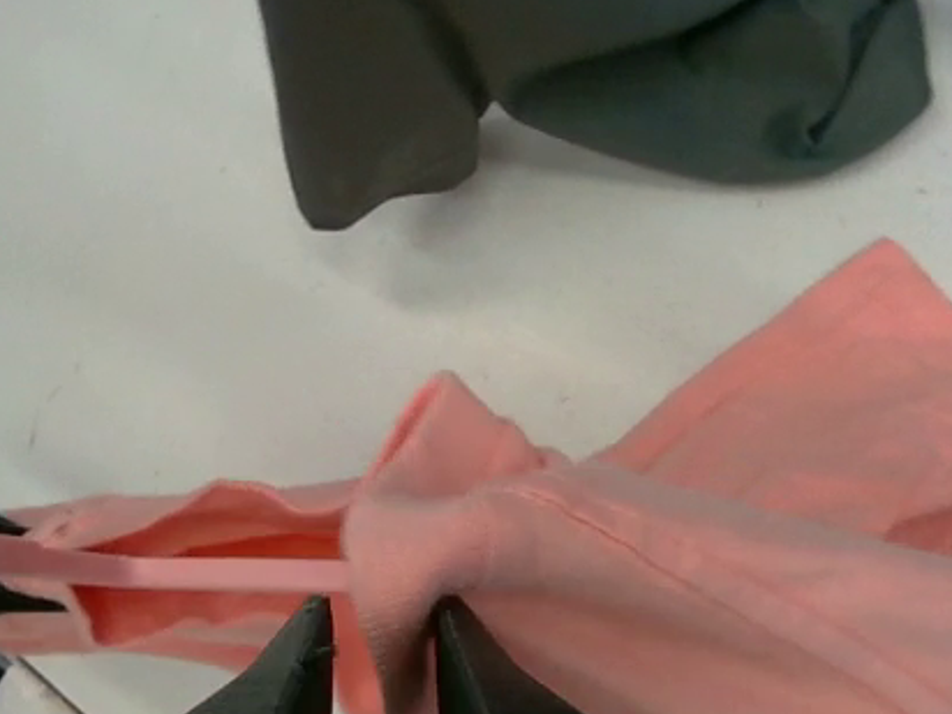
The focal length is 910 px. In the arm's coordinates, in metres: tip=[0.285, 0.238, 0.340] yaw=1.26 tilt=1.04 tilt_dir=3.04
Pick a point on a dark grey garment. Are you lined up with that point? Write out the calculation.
Dark grey garment: at (717, 45)
Where the gripper would land, going straight down: (386, 585)
Offset right in the picture ≈ 0.064 m
Offset up in the picture ≈ 0.266 m
Picture right, in the arm's axes = (cos(yaw), sin(yaw)) = (cos(1.26), sin(1.26)) = (0.306, 0.952)
Picture up, in the arm's axes = (-sin(yaw), cos(yaw)) = (-0.952, 0.306)
Move = offset right · picture right + offset up · picture up = 0.064 · (0.306, 0.952) + 0.266 · (-0.952, 0.306) = (-0.234, 0.142) m
Target = tip + move = (0.285, 0.238) + (-0.234, 0.142) = (0.051, 0.380) m
Length of the move = √((-0.234)² + 0.142²) = 0.274 m
Lined up (within 0.02 m)? 0.274 ≥ 0.02, so no
